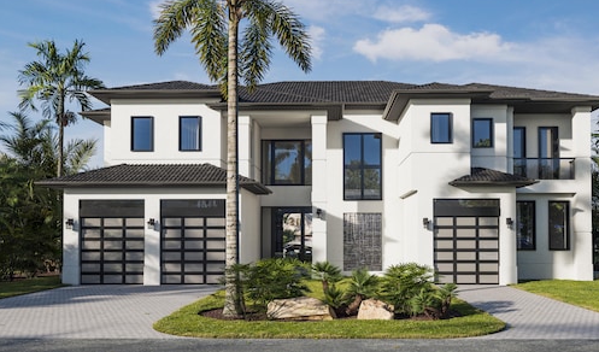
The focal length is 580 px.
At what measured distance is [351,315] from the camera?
43.7 ft

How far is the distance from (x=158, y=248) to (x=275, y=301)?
8.73 m

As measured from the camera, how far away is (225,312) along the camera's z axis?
43.2 ft

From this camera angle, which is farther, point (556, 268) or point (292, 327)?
point (556, 268)

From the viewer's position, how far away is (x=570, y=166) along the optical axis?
890 inches

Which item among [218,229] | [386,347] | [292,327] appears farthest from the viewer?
[218,229]

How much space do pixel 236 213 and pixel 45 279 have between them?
13733 mm

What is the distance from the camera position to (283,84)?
93.7 feet

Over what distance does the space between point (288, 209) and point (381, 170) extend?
4359 millimetres

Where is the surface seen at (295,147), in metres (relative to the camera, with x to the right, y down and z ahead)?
(-0.15, -1.25, 25.60)

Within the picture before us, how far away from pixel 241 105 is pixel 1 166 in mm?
9920

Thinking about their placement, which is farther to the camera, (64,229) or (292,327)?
(64,229)

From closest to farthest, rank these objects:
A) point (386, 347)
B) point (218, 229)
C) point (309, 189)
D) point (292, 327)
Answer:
point (386, 347)
point (292, 327)
point (218, 229)
point (309, 189)

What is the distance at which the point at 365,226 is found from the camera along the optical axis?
23.8 meters

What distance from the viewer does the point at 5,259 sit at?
22.1 metres

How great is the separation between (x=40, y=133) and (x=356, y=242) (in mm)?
16538

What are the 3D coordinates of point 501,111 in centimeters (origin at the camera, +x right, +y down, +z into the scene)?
(770, -245, 2174)

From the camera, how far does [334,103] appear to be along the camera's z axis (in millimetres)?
21963

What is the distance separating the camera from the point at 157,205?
20697mm

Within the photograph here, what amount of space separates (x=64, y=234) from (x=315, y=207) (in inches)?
360

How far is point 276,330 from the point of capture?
11273 mm

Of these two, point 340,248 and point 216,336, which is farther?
point 340,248

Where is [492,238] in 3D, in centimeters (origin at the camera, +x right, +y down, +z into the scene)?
(683, 220, 2028)
